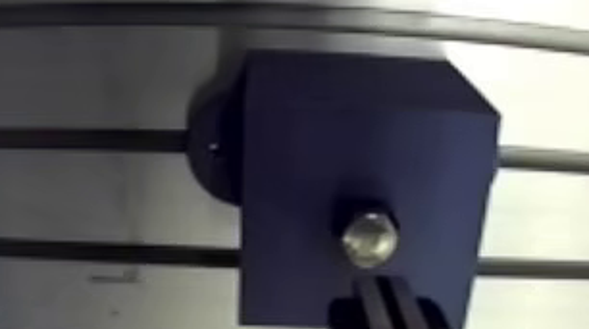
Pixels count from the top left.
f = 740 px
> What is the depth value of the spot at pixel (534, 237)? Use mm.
300 millimeters.
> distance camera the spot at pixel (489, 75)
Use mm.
275 millimeters.
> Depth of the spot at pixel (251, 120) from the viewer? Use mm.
205 millimeters.
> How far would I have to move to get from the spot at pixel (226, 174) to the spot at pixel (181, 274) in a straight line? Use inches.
2.2 inches.
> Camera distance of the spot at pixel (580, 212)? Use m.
0.297 meters.
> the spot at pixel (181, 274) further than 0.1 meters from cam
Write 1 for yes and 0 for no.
1
